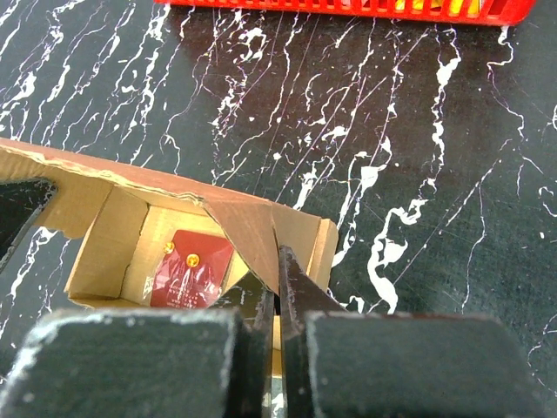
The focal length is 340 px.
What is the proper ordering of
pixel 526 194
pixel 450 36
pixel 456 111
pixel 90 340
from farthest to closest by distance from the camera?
pixel 450 36, pixel 456 111, pixel 526 194, pixel 90 340

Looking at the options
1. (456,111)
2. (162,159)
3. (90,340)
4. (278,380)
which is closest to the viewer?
(90,340)

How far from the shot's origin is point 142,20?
405mm

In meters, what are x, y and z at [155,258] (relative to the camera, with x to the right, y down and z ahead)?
(-0.109, 0.039, 0.292)

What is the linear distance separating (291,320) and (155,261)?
0.245 m

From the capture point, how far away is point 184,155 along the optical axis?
32.3cm

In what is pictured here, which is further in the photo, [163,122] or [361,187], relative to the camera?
[163,122]

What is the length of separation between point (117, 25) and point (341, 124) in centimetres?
32.4

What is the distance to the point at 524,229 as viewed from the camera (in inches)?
8.87

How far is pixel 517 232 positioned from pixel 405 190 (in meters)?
0.078

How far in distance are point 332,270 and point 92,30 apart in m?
0.428

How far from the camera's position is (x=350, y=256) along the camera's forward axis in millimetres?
251

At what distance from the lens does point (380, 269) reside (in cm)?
24.3

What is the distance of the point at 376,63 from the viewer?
0.297 metres

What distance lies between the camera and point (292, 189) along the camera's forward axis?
28.1 centimetres

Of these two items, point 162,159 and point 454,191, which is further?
point 162,159

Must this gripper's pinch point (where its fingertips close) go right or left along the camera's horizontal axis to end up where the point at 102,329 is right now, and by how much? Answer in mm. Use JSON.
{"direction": "left", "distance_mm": 16}

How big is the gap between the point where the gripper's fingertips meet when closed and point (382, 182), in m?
0.144

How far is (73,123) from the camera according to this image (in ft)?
1.251

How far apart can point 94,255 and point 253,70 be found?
0.721 ft

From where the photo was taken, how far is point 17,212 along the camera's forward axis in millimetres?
198

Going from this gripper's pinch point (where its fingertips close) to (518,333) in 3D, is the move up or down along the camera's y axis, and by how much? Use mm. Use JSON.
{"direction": "down", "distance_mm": 56}

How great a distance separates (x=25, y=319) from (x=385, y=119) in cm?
37.1

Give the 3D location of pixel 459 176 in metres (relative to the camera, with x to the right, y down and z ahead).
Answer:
(0.130, -0.027, 0.247)

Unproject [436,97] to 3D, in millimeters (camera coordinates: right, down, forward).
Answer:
(124, -92, 271)

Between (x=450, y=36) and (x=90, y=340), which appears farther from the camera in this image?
(x=450, y=36)

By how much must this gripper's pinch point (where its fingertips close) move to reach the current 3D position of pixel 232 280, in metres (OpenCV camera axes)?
(-0.037, 0.034, 0.118)
